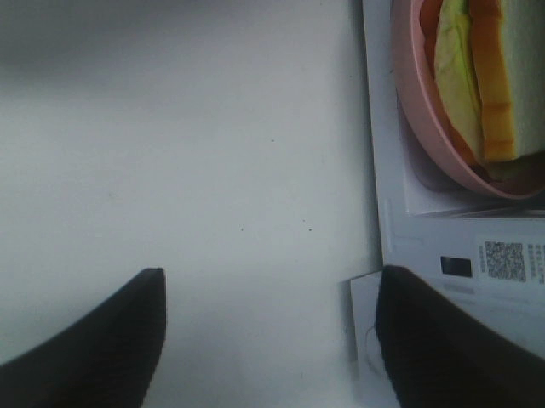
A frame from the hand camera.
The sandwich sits 256 mm from the gripper's fingertips.
